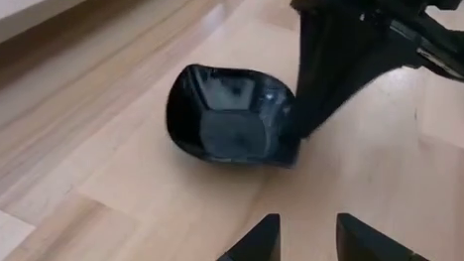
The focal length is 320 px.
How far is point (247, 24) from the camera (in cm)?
32.4
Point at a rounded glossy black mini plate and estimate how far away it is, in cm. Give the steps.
Pixel: (227, 114)
Edges: (167, 109), (288, 121)
Size in pixels = √((288 - 167)² + (121 - 109)²) = 122 px
Actual size ≈ 7.8 cm
Depth = focal length · actual size / size in pixels = 320 · 7.8 / 122 = 20.5 cm
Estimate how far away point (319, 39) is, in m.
0.173
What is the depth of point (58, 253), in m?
0.162
